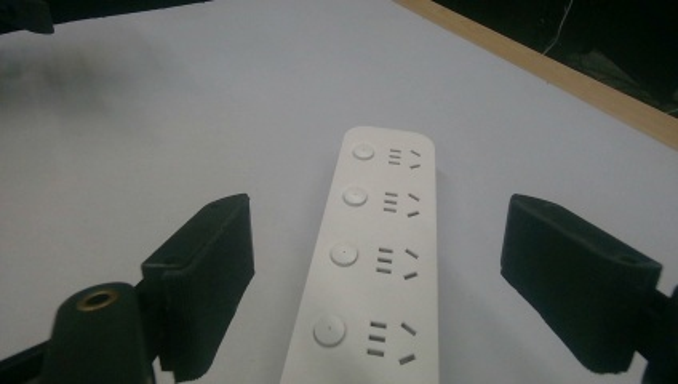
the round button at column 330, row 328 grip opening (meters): 0.014
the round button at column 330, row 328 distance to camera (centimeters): 16.0
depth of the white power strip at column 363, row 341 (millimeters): 157
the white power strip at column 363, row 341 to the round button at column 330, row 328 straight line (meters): 0.016
